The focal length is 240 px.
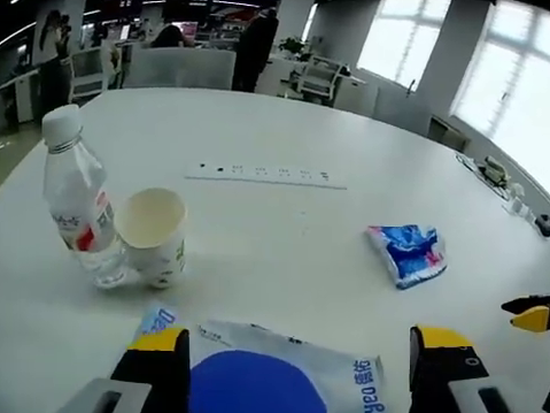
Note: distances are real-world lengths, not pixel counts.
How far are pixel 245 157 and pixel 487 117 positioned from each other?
258.2 cm

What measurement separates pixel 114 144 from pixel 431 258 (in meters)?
0.631

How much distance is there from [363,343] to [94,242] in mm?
271

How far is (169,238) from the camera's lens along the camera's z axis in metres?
0.176

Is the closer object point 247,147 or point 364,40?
point 247,147

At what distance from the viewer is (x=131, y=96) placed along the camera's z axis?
2.188ft

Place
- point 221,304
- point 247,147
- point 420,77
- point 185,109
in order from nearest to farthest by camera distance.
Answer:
point 221,304 < point 247,147 < point 185,109 < point 420,77

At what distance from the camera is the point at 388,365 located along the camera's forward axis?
19.2 centimetres

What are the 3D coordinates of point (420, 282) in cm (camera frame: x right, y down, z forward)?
(21.0, 10.8, 29.3)

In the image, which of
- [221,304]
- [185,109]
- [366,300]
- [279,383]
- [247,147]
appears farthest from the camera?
[185,109]

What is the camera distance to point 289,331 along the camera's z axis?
21.3cm

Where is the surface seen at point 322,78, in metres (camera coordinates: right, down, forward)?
(0.593, -1.739, 2.928)

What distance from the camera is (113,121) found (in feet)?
1.627

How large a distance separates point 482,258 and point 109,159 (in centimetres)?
78.4

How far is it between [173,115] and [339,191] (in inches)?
17.87

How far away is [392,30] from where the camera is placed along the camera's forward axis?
283.3 cm

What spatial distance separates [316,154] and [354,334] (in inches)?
15.69

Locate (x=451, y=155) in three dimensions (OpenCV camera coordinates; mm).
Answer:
(928, -291, 1023)

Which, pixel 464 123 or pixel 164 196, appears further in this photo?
pixel 464 123

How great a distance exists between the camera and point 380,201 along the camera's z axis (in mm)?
439

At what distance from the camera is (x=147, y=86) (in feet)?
2.676

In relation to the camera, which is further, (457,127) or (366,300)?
(457,127)

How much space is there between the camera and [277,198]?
1.226ft
